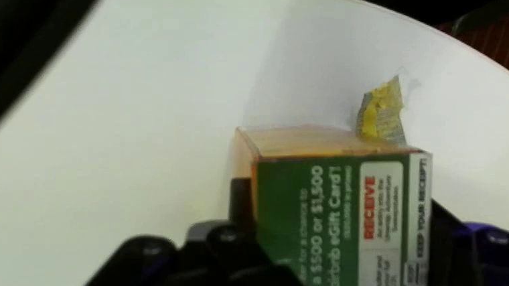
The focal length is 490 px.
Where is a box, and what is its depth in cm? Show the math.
Position in the image: (341, 197)
Edges: (255, 217), (428, 225)
Apparent span = sqrt((428 - 255)^2 + (225 - 217)^2) = 173 px
Physical span: about 4.9 cm
Distance = focal length * physical span / apparent span = 490 * 4.9 / 173 = 13.9 cm
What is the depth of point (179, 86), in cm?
25.9
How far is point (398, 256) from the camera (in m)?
0.138
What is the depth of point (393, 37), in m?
0.260
